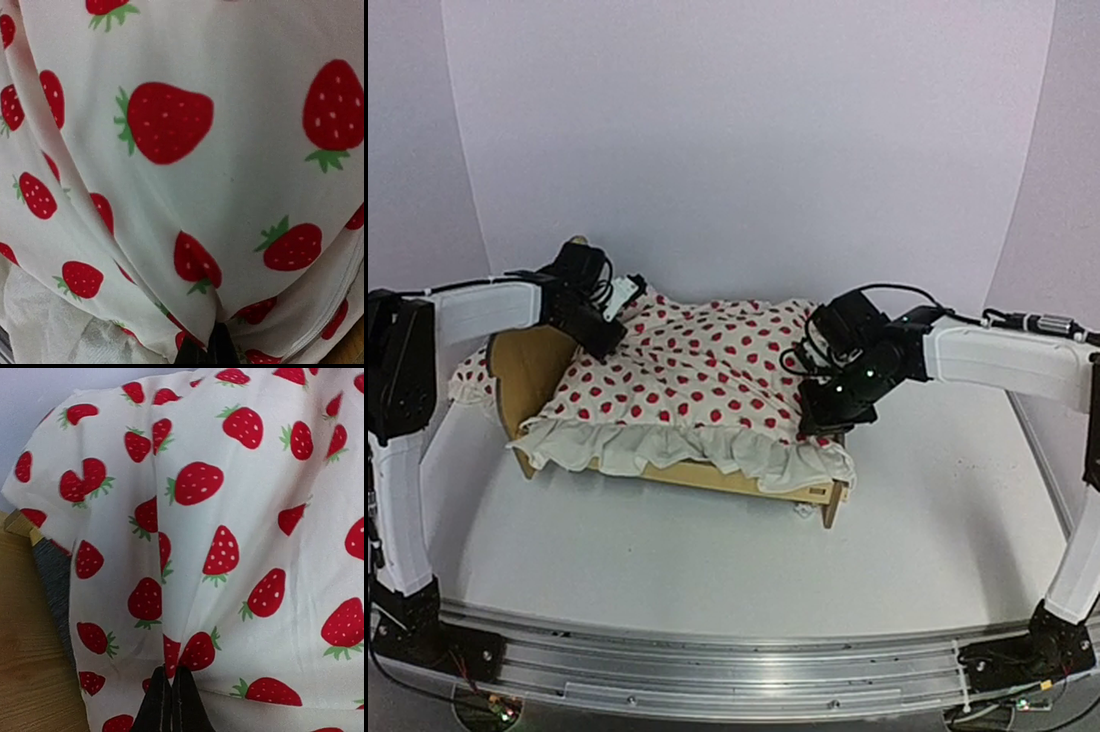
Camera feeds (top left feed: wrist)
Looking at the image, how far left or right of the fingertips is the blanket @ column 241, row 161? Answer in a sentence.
With respect to the gripper tips, the lateral displacement of the blanket @ column 241, row 161 is 0.9 centimetres to the right.
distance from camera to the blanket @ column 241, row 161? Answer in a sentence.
The z-distance from the camera to the blanket @ column 241, row 161 is 7.5 centimetres.
